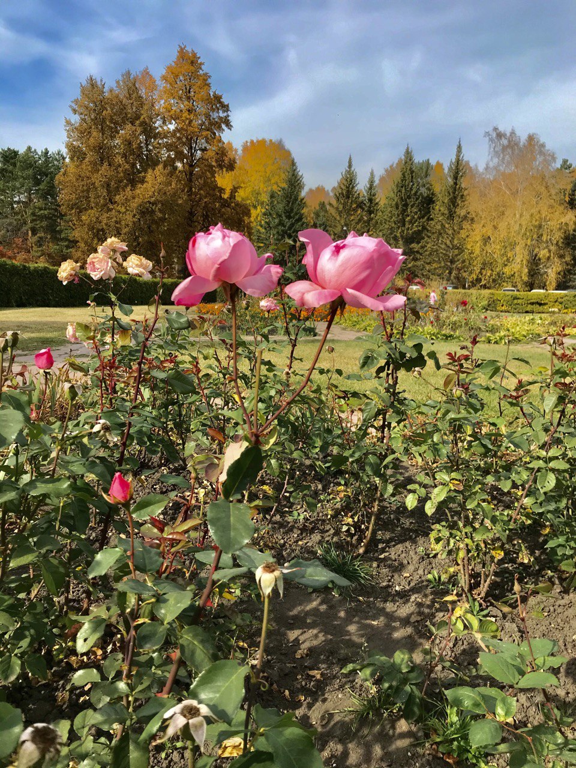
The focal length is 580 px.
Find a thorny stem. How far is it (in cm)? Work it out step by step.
Location: (135, 398)
Opposite edges: (101, 551), (161, 254)
Span in the image = sqrt((161 - 101)^2 + (551 - 254)^2) = 303 px
Physical span ≈ 53.4 cm
Depth = focal length * physical span / span in the image = 580 * 53.4 / 303 = 102.2 cm
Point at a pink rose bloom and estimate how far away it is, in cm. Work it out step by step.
Location: (347, 271)
Opposite edges: (306, 266), (395, 274)
Span in the image = sqrt((395 - 306)^2 + (274 - 266)^2) = 89 px
Physical span ≈ 9.8 cm
Depth = focal length * physical span / span in the image = 580 * 9.8 / 89 = 63.9 cm
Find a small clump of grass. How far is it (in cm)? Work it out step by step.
Location: (346, 564)
Opposite edges: (320, 550), (373, 581)
Span in the image = sqrt((373 - 320)^2 + (581 - 550)^2) = 61 px
Physical span ≈ 14.4 cm
Depth = focal length * physical span / span in the image = 580 * 14.4 / 61 = 136.9 cm
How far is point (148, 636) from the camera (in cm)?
63.3
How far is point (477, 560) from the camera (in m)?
1.311
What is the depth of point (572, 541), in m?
1.175
